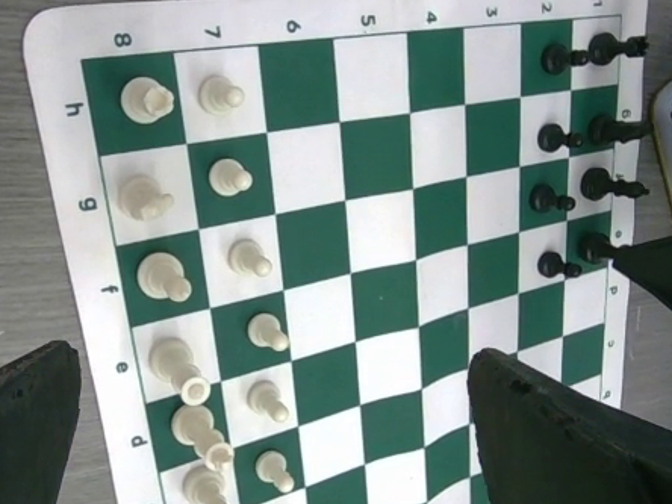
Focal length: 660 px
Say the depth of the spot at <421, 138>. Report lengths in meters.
0.330 m
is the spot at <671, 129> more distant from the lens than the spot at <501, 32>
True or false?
true
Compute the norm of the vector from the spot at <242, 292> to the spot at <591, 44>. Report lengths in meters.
0.237 m
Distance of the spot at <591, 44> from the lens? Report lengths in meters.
0.373 m
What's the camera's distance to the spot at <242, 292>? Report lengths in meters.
0.299 m
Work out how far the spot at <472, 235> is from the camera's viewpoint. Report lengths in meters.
0.360 m
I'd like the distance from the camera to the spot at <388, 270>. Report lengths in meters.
0.337 m
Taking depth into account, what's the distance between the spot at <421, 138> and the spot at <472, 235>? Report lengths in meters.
0.064 m
